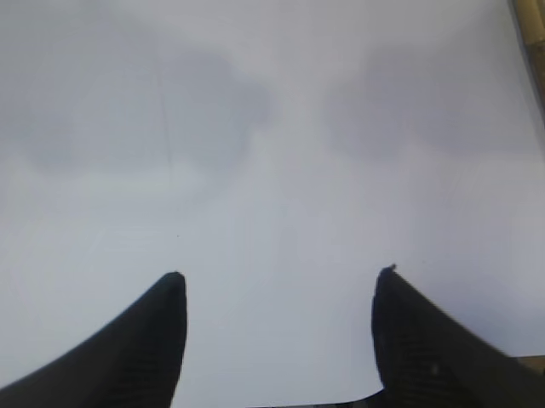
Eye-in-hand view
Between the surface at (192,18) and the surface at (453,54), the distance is 14 cm.
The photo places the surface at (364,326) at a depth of 25 cm.
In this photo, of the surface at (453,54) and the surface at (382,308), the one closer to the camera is the surface at (382,308).
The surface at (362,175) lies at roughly 23 cm from the camera.
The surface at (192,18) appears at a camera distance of 21 cm.
